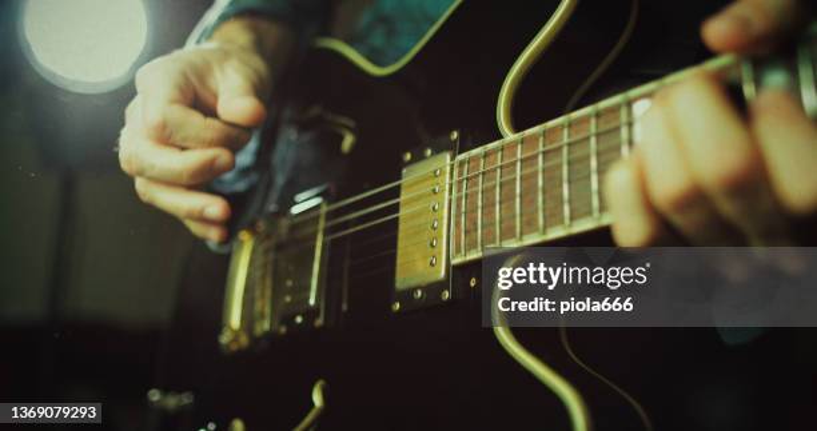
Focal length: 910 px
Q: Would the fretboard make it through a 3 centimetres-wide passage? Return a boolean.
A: false
